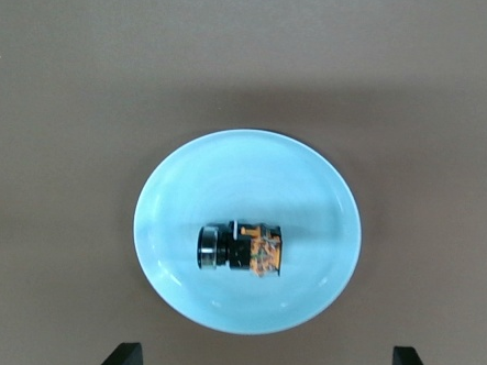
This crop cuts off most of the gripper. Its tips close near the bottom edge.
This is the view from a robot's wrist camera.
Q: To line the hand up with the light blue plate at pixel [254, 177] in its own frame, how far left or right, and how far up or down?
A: Left by 2.4 cm / up by 5.8 cm.
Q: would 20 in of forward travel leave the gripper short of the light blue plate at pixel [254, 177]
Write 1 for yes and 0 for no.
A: 0
